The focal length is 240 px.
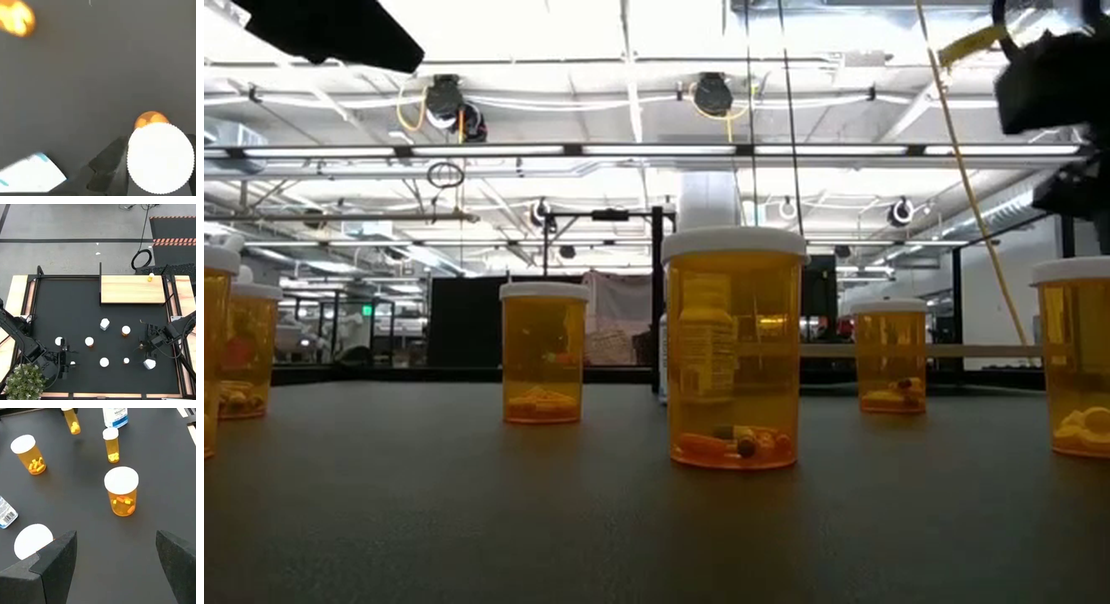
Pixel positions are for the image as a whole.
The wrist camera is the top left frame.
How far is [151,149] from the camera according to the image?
88 mm

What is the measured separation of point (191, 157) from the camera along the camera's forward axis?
0.084 metres

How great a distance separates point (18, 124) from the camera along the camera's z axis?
186 mm

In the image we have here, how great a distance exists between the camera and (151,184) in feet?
0.286

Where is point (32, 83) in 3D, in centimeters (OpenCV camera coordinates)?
(-4.7, -1.0, 18.4)

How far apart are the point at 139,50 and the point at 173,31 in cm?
2.6

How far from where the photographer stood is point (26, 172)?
0.151 metres

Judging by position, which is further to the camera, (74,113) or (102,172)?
(74,113)

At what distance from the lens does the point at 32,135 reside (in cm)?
18.4

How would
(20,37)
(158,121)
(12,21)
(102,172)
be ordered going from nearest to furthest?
(102,172) → (158,121) → (12,21) → (20,37)

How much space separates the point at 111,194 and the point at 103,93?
11.2 cm

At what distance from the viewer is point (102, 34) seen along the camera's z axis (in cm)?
17.0

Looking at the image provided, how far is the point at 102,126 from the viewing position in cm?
17.1

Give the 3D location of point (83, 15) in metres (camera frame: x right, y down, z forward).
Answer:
(-0.009, -0.059, 0.174)

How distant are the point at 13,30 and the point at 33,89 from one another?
0.043 meters

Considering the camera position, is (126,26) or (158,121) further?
(126,26)

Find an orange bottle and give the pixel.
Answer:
(149, 122)
